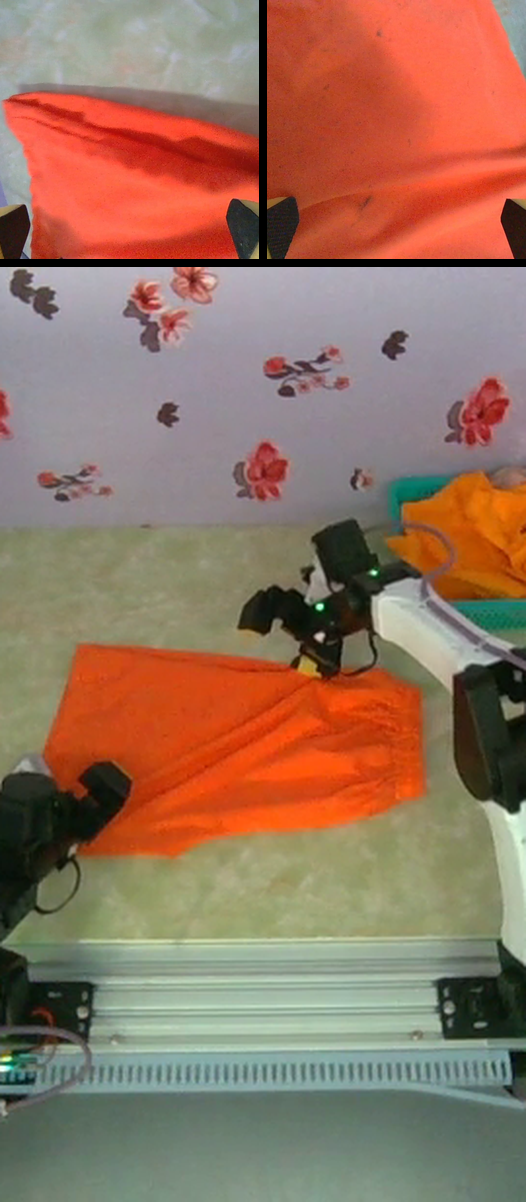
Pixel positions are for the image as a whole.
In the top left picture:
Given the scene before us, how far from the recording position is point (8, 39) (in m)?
0.301

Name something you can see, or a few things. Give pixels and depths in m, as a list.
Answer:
- shorts (166,183): 0.149 m

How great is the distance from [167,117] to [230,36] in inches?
2.48

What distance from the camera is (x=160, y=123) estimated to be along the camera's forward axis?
15.5 cm

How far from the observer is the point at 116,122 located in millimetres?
176

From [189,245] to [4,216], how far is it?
133 mm

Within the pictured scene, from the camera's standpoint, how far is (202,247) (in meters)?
0.149

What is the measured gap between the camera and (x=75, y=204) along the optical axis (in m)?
0.256

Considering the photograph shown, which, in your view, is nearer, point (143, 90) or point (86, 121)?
point (143, 90)

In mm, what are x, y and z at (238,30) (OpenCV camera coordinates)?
(61, -55, 117)

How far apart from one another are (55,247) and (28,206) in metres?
0.147

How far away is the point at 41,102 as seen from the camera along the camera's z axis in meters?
0.255

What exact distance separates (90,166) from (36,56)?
0.162 m

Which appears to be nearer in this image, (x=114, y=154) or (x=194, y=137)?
(x=194, y=137)

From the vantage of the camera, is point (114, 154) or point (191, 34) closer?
point (191, 34)

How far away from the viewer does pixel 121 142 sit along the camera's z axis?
179mm

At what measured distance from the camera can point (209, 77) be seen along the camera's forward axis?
0.134 metres

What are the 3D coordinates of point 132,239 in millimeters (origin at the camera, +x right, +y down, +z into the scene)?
(3, 106, 201)
